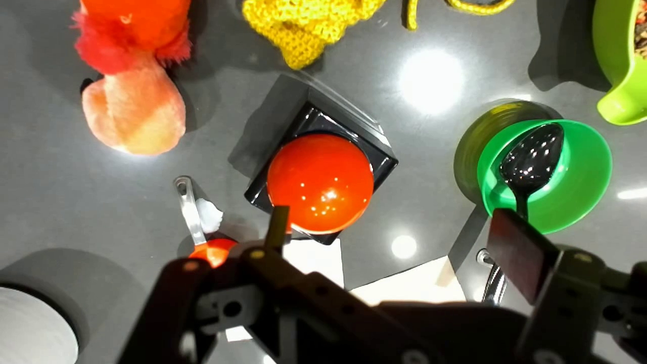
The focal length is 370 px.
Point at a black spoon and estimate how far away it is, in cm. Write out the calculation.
Location: (528, 165)
Edge pixels: (513, 193), (552, 123)
Size in pixels = sqrt((552 - 513)^2 + (193 - 123)^2) = 80 px
Real size: about 7.7 cm
Depth = focal length * real size / size in pixels = 370 * 7.7 / 80 = 35.6 cm
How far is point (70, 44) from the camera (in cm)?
34.8
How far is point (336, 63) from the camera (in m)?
0.356
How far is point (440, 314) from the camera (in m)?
0.093
